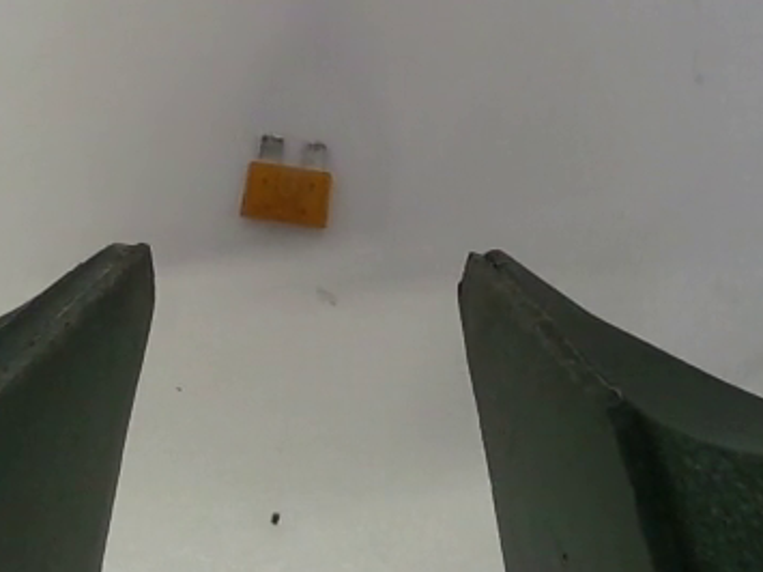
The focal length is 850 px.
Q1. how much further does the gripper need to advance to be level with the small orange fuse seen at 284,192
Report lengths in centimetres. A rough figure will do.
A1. 3 cm.

